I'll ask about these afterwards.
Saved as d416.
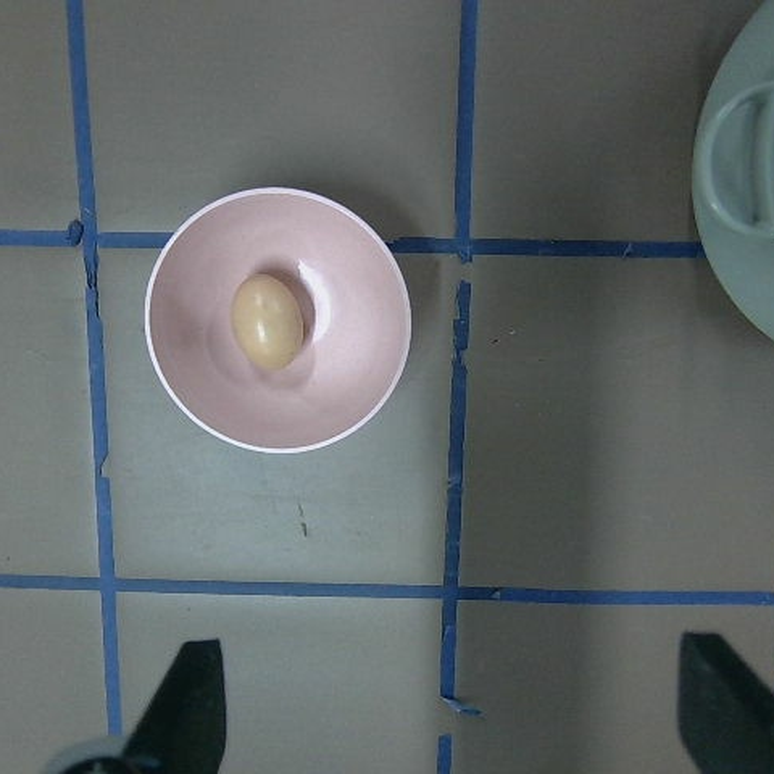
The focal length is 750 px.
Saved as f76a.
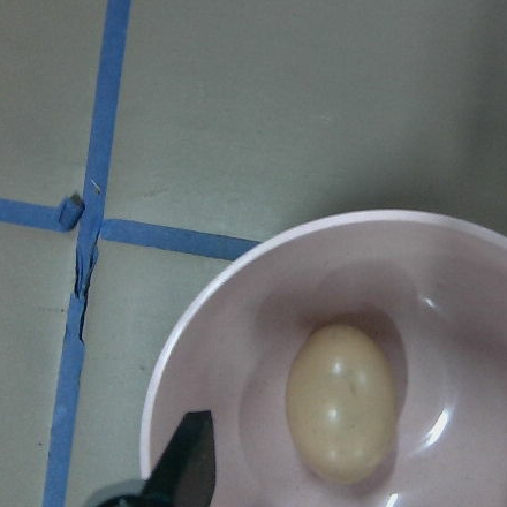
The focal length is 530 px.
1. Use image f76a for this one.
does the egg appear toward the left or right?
right
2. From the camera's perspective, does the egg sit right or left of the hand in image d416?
left
